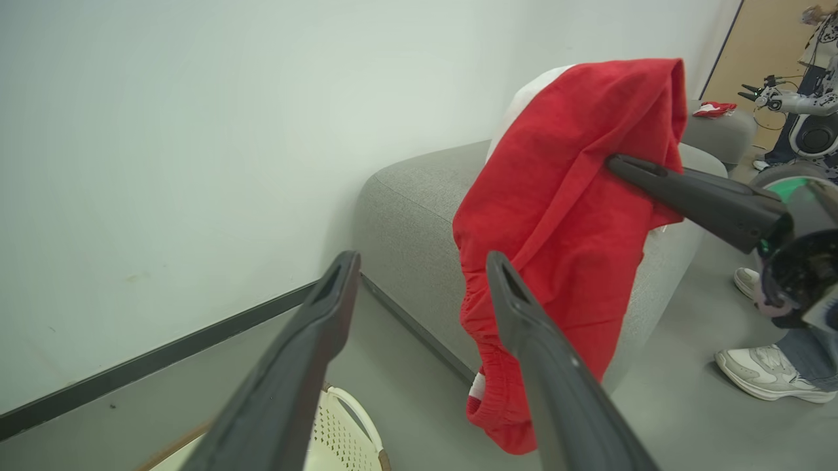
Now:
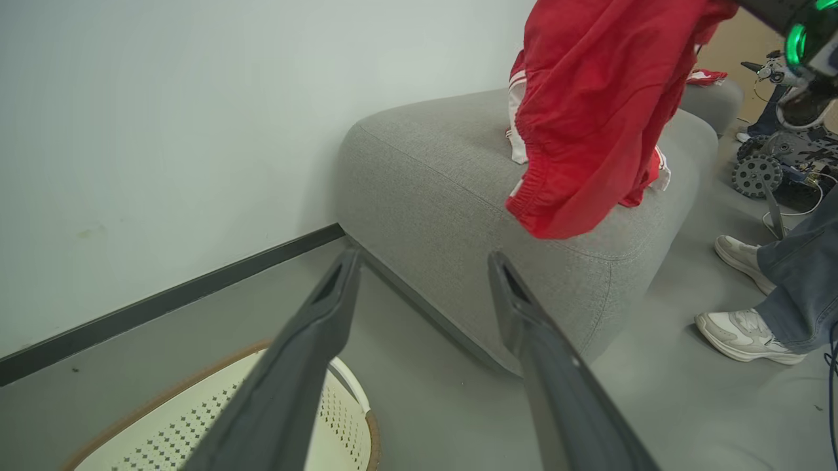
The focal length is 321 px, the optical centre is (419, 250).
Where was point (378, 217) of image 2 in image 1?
[392, 261]
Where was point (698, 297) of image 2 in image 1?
[718, 333]
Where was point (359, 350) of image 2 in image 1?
[374, 389]
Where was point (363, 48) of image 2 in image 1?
[378, 110]
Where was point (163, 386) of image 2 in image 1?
[192, 423]
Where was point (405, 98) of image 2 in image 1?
[417, 150]
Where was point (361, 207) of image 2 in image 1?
[377, 251]
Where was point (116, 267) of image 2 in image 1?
[155, 310]
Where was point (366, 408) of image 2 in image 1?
[379, 447]
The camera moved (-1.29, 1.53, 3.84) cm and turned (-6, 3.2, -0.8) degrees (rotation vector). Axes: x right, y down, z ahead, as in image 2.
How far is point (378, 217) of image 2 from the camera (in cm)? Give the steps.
In image 1: (392, 261)
Lens distortion: small
Corrected for the turn = (392, 261) rotated by (6, -3.2, 0.8) degrees = (374, 227)
Parallax in y = 227 − 217 = 10 px
Pixels from centre = 227 − 250 = -23 px
Depth = (focal length × move down − pixels from centre × move ahead) / parallax = (321 × 1.53 − (-23) × 3.84) / 10 = (491.13 − (-88.32)) / 10 = 579.45 / 10 = 57.9 cm
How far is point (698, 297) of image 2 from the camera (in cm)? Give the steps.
In image 1: (718, 333)
Lens distortion: too large to triangulate
Estimated depth ≈ 88.3 cm
